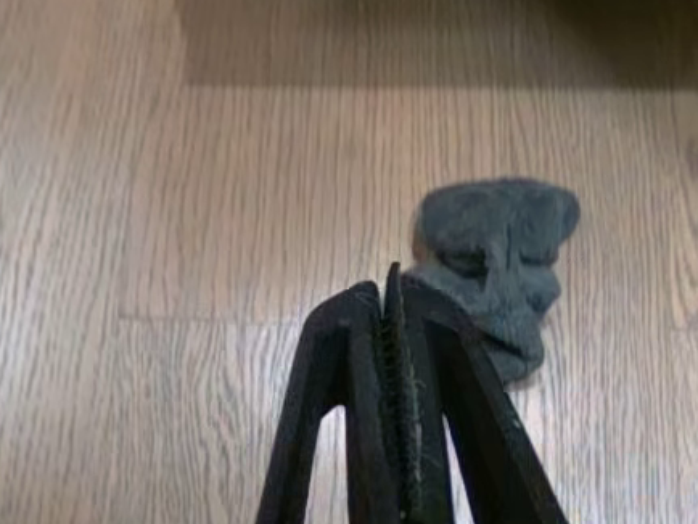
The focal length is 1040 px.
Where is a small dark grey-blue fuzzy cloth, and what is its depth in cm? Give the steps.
Pixel: (494, 227)
Endpoints: (427, 256), (559, 291)
Apparent span = √((559 - 427)² + (291 - 256)²) = 137 px
Physical span ≈ 9.1 cm
Depth = focal length × physical span / apparent span = 1040 × 9.1 / 137 = 69.1 cm
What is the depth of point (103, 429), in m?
0.698
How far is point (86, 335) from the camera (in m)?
0.718
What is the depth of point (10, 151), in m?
0.763
